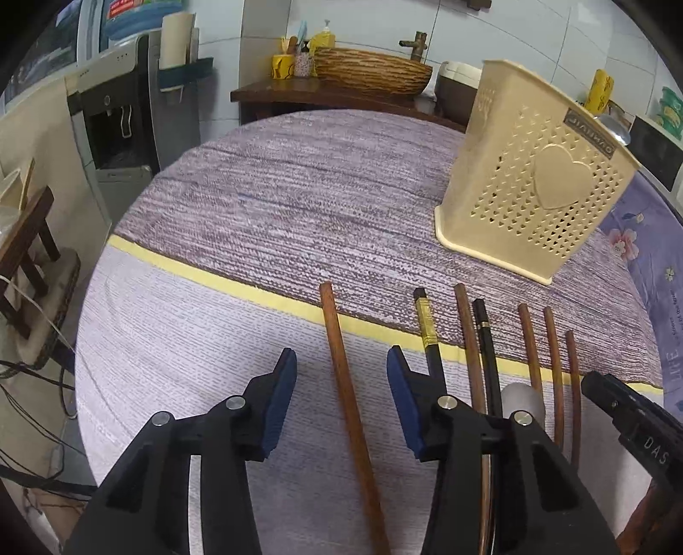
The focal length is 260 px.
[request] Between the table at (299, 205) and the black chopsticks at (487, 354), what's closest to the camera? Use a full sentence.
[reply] Weighing the table at (299, 205) against the black chopsticks at (487, 354) for camera distance, the nearer is the black chopsticks.
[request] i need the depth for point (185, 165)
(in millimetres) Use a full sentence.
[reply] Seen from the camera, point (185, 165) lies at a depth of 235 mm.
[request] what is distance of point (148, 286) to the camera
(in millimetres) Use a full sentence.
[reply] The range from the camera to point (148, 286) is 140 mm.
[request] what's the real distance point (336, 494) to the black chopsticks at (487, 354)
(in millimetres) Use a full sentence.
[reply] Between point (336, 494) and the black chopsticks at (487, 354), the distance is 116 mm.
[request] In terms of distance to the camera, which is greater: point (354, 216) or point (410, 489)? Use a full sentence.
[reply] Of point (354, 216) and point (410, 489), the camera is farther from point (354, 216).
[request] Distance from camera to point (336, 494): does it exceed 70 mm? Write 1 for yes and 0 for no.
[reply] 1
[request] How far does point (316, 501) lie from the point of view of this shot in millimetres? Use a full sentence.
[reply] Seen from the camera, point (316, 501) lies at a depth of 86 mm.
